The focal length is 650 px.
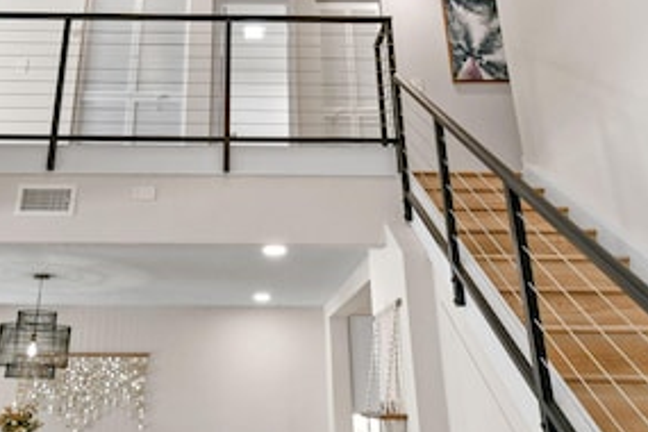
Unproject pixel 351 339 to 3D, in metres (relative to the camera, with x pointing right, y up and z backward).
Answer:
(0.21, -1.17, -6.64)

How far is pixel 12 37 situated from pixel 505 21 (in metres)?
3.88

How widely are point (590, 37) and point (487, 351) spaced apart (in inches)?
78.8

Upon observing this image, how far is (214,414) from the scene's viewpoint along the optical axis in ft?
22.2

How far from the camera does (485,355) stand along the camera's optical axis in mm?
2781

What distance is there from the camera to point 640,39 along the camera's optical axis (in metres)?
3.32

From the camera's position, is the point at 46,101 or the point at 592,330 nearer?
the point at 592,330

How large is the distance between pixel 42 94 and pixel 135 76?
0.91 metres

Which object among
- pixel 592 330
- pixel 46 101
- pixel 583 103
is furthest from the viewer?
pixel 46 101

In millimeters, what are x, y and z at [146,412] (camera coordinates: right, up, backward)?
(-1824, -1964, -6655)

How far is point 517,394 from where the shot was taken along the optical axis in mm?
2484

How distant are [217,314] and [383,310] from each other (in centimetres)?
345

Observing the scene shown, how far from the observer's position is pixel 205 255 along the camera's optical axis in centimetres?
430

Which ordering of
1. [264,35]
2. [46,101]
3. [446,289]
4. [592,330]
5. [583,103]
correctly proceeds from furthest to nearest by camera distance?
1. [264,35]
2. [46,101]
3. [583,103]
4. [446,289]
5. [592,330]

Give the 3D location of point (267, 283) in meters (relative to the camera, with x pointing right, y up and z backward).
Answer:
(-0.50, -0.54, -5.51)

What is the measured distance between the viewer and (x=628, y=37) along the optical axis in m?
3.42

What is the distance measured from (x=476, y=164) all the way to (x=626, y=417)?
2.93 m

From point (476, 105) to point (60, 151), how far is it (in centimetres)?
377

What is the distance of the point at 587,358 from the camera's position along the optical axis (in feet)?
9.05

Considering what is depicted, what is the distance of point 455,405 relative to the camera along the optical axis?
3.19 meters

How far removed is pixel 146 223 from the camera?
3680mm

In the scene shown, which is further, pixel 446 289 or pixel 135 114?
pixel 135 114

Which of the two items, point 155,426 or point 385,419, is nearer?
point 385,419
